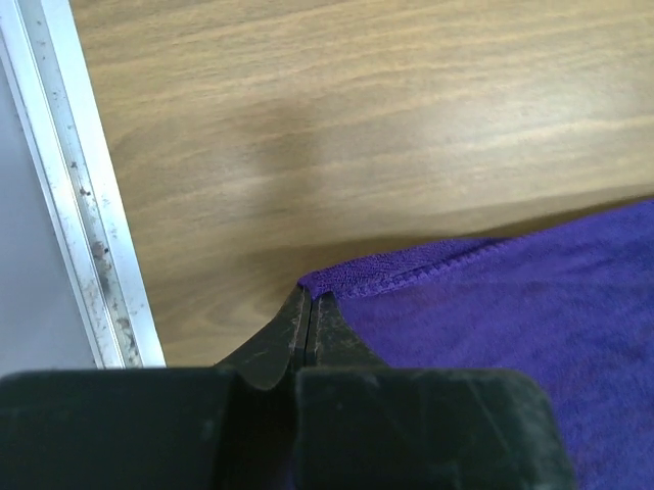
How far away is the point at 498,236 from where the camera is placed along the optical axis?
0.197m

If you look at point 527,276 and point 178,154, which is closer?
point 178,154

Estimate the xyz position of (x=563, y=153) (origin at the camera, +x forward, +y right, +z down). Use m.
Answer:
(0.191, 0.113, -0.047)

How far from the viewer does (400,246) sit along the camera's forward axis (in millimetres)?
193

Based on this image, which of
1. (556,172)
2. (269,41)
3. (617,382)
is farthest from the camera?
(617,382)

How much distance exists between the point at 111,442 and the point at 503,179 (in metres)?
0.195

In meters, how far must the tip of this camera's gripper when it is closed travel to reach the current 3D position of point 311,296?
0.018

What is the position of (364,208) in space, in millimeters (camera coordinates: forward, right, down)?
(187, 16, -20)

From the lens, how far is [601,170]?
7.70 inches

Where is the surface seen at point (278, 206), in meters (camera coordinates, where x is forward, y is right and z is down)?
(0.182, -0.023, -0.020)

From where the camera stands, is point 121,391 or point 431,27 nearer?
point 121,391

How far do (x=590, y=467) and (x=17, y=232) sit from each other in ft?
1.062

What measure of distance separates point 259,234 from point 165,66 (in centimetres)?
8.0

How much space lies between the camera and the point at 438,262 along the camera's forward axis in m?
0.191

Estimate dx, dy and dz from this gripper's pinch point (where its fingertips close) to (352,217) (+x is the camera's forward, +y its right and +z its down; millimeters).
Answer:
(37, 16, -32)

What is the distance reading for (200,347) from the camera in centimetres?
19.3

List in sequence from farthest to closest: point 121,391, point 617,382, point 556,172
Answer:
point 617,382, point 556,172, point 121,391

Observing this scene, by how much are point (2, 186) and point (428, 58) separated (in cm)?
19.6

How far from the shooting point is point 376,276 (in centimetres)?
18.5

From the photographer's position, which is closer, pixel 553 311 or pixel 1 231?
pixel 1 231

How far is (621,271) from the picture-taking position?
20.5 cm

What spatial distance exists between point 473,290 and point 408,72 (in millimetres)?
109

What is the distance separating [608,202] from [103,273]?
254mm

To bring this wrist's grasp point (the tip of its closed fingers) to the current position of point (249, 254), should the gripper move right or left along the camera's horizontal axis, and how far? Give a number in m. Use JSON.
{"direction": "left", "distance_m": 0.031}

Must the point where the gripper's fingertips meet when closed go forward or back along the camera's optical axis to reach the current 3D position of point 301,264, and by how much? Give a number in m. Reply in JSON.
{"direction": "forward", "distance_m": 0.040}

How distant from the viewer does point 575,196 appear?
0.197 meters

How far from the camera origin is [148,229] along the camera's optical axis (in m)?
0.178
